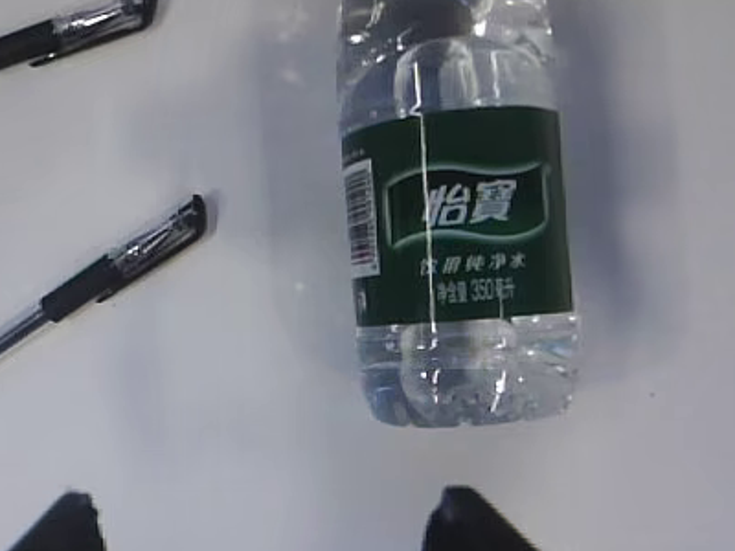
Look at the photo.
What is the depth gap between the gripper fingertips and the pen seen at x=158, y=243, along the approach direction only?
About 188 mm, forward only.
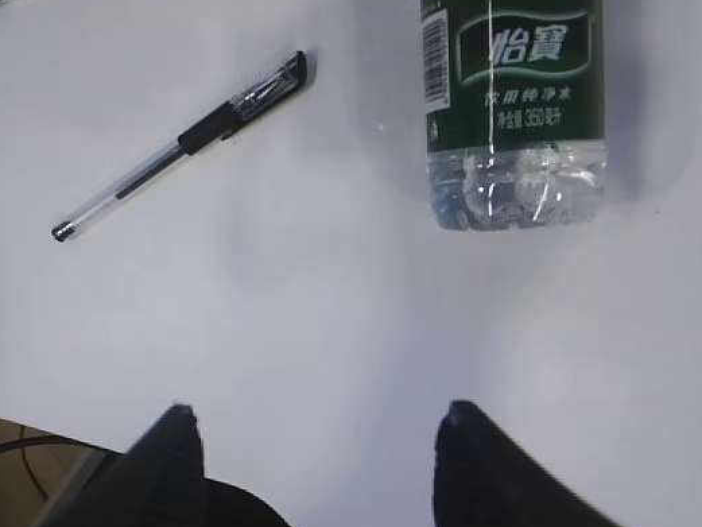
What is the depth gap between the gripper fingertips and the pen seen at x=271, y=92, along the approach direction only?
About 191 mm, forward only.
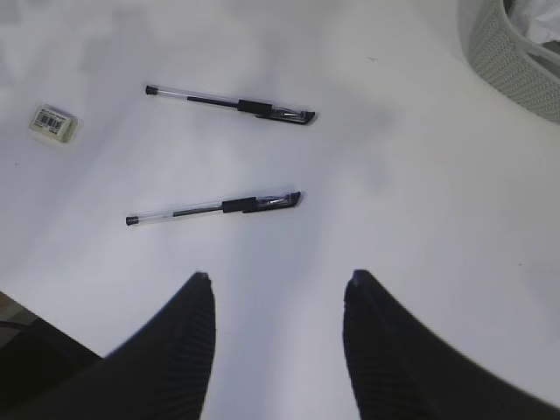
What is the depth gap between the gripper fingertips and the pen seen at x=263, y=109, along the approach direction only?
About 275 mm, forward only.
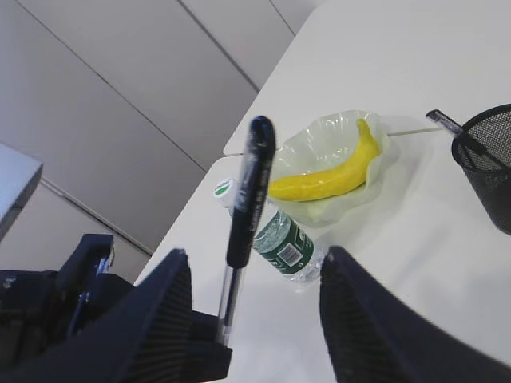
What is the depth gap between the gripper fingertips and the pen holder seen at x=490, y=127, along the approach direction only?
About 259 mm, forward only.
